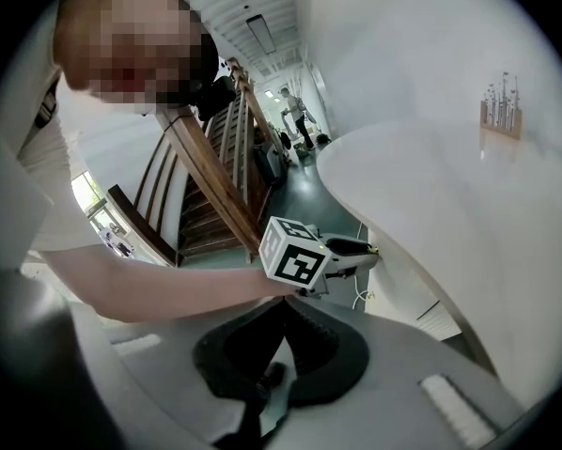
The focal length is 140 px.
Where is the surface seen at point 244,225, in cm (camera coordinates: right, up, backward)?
(-27.7, 0.0, -107.0)

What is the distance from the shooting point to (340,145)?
264 millimetres

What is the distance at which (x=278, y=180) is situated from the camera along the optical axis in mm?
2295

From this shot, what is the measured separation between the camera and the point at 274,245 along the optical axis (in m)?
0.185

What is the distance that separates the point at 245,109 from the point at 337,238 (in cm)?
276.1

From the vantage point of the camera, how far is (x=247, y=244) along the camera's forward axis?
120.8cm

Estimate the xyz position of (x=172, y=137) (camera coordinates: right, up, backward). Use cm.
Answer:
(-66.1, 53.0, -66.6)

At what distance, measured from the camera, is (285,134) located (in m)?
3.475

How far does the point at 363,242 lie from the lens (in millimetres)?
250

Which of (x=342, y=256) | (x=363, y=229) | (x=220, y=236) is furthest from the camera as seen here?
(x=220, y=236)

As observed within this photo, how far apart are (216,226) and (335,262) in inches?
68.11

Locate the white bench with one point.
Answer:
(434, 200)

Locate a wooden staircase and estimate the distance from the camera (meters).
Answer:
[210,178], 0.840 meters

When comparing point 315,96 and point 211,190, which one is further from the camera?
point 315,96

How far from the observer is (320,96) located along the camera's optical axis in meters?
2.447

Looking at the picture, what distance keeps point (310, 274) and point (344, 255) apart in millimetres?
74

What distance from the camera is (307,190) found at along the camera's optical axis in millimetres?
1938

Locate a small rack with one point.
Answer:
[500, 112]

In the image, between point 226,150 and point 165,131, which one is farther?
point 226,150

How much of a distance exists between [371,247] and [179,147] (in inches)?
41.87
